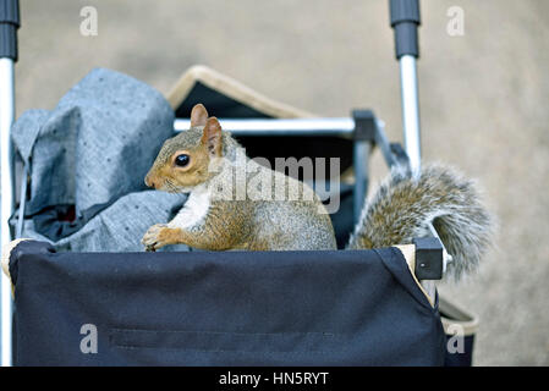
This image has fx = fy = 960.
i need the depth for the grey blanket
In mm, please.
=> 991
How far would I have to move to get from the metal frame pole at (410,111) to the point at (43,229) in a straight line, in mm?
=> 427
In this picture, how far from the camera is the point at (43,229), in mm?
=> 977
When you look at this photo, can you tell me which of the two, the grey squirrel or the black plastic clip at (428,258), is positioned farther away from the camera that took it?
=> grey squirrel
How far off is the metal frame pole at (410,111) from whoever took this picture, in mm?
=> 1097
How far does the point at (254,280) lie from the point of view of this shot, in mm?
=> 813
